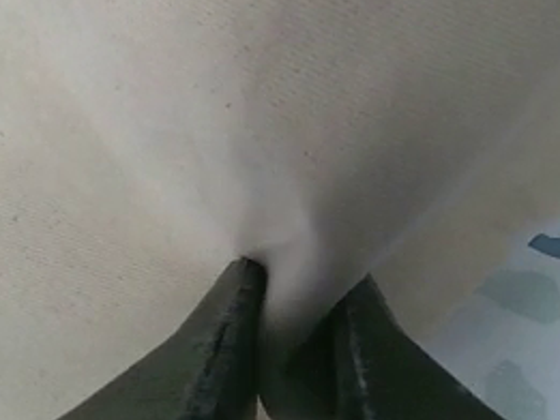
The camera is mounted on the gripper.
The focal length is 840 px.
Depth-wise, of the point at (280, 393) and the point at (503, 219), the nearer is the point at (280, 393).
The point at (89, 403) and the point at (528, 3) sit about 93 millimetres from each other.
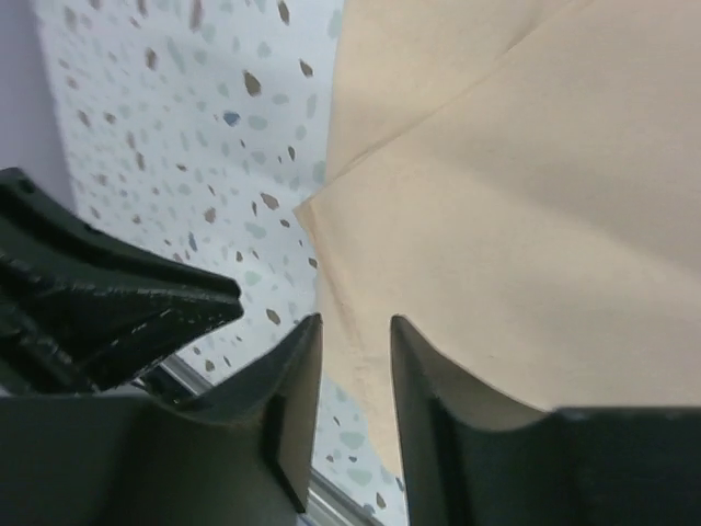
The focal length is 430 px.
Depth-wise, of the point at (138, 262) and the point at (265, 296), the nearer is the point at (138, 262).
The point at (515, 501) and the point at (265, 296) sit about 377 millimetres from each other.
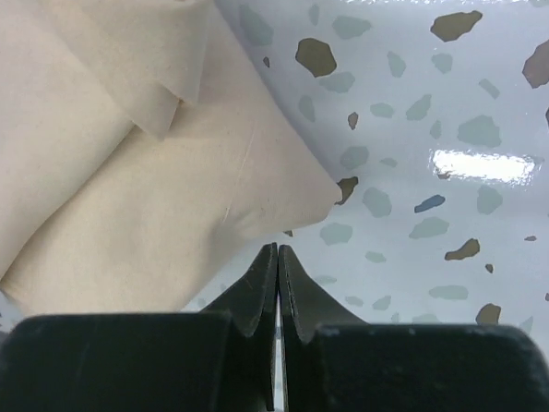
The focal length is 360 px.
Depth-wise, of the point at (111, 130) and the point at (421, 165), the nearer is the point at (111, 130).
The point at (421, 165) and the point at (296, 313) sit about 132 millimetres from each other.
